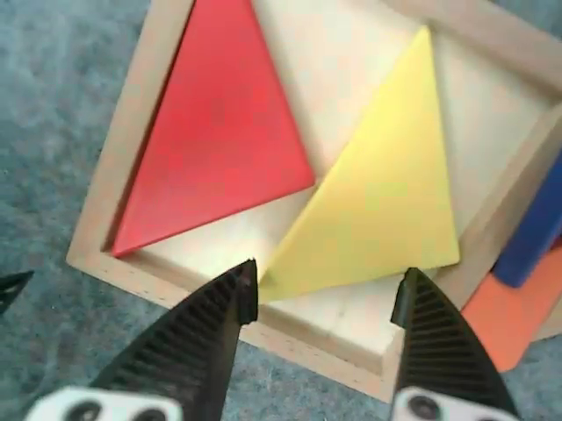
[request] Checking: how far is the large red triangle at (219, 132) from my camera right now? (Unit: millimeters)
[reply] 119 mm.
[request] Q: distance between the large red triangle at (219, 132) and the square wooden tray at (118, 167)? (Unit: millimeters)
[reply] 34 mm.
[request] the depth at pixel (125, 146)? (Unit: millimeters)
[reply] 122 mm.
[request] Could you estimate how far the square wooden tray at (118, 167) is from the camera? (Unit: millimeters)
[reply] 124 mm.
